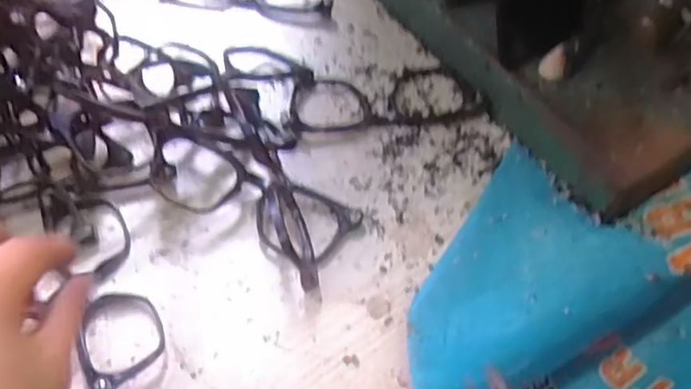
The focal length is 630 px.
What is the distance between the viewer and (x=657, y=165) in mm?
415

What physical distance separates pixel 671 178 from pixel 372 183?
20.4 cm

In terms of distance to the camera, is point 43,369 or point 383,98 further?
point 383,98

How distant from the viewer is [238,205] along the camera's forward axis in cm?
43.0

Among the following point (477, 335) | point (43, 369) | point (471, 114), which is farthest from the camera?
point (471, 114)

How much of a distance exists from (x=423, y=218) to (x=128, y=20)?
0.288m

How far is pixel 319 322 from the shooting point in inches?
15.37

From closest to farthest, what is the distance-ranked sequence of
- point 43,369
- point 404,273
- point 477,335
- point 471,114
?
point 43,369 < point 477,335 < point 404,273 < point 471,114

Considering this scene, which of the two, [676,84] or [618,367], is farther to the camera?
[618,367]

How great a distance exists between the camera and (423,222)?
0.433 meters

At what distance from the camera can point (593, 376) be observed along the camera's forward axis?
0.496 metres

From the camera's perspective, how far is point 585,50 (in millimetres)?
443

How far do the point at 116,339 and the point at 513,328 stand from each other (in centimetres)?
24.1

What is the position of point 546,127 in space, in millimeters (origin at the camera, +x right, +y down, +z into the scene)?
(136, -45, 442)

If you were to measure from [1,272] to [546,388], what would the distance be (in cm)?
37.5

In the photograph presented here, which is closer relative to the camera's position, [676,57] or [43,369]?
[43,369]

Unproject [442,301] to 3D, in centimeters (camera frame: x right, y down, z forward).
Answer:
(5.8, 6.5, 37.8)

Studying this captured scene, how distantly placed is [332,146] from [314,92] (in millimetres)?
53

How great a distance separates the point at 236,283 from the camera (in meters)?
0.403

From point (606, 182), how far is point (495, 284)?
101 millimetres

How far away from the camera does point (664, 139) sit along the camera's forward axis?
41.9 cm

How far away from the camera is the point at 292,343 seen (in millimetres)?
382

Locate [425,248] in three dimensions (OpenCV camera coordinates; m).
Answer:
(0.053, 0.036, 0.422)
